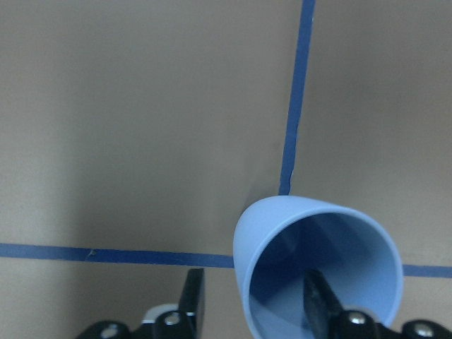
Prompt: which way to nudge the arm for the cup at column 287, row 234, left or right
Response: Should be right.

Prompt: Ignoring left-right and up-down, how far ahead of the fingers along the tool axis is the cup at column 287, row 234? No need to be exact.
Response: The cup at column 287, row 234 is 97 mm ahead.

